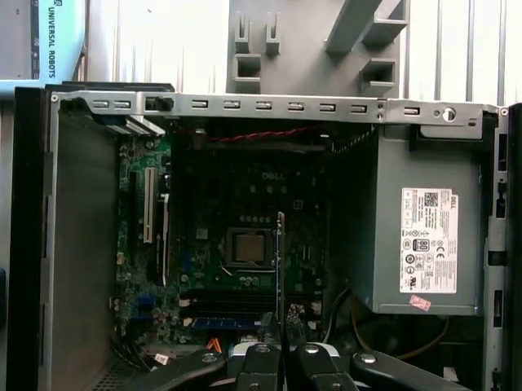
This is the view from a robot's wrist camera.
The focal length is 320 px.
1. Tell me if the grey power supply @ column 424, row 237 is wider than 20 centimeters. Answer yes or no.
no
